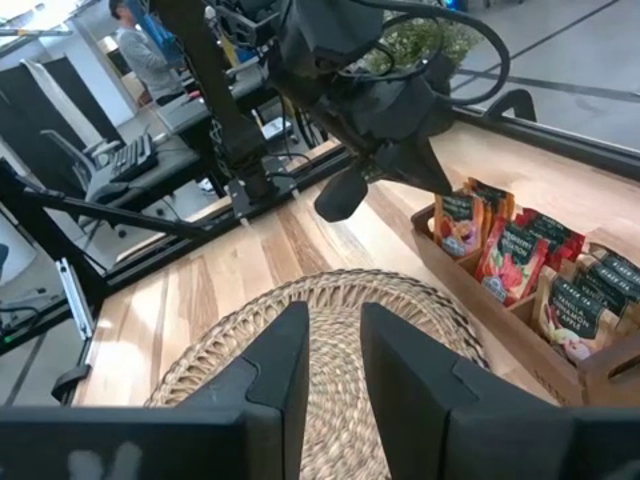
Which sits further from the lens, the spot at pixel (216, 380) or the spot at pixel (408, 71)?

The spot at pixel (408, 71)

Quick check: how far is the spot at pixel (219, 144) from the spot at pixel (216, 380)?

Approx. 706 mm

Which of the spot at pixel (195, 320) and the spot at pixel (219, 144) is at the front, depth-wise?

The spot at pixel (195, 320)

Is the spot at pixel (508, 318) located more distant from the camera compared to the spot at pixel (36, 314)? True or false?

False

Let me check the distance from the spot at pixel (426, 116) to the spot at pixel (36, 314).

Approx. 792 mm

